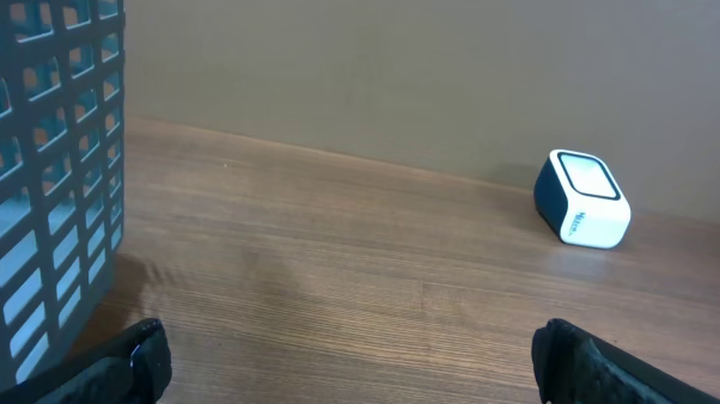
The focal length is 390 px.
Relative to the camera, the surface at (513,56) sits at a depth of 54.9 centimeters.
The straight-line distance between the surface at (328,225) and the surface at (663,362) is 34.9 centimeters.
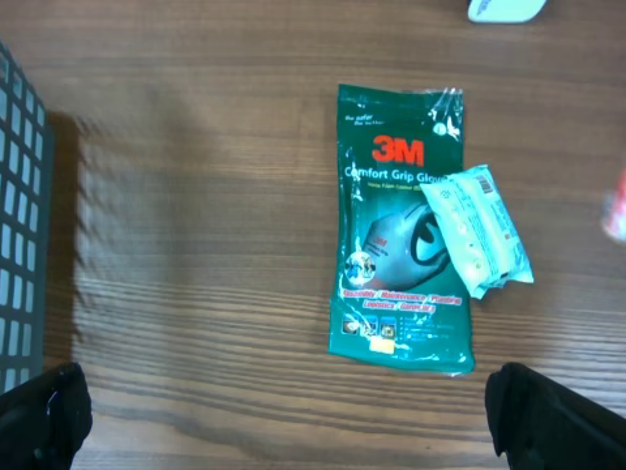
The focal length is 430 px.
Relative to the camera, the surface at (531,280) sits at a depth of 41.9 centimeters.
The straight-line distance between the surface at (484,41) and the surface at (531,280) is 30.0 centimeters.
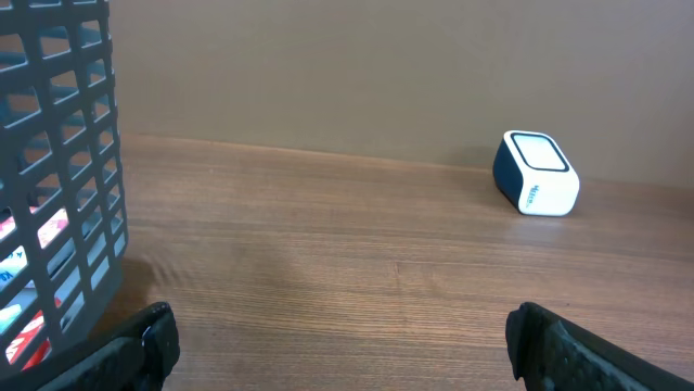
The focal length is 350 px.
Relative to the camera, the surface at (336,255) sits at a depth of 39.1 centimeters.
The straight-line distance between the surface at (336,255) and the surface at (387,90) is 31.1 centimeters.
